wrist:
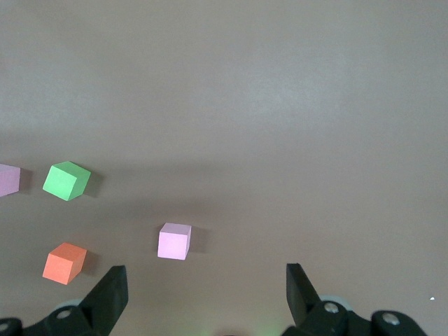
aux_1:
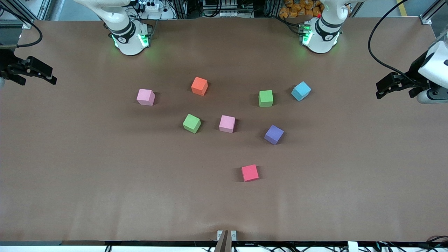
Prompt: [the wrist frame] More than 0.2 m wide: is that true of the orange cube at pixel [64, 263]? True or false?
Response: False.

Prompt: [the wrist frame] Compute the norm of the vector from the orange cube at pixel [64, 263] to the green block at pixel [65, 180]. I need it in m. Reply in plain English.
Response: 0.20 m or so.

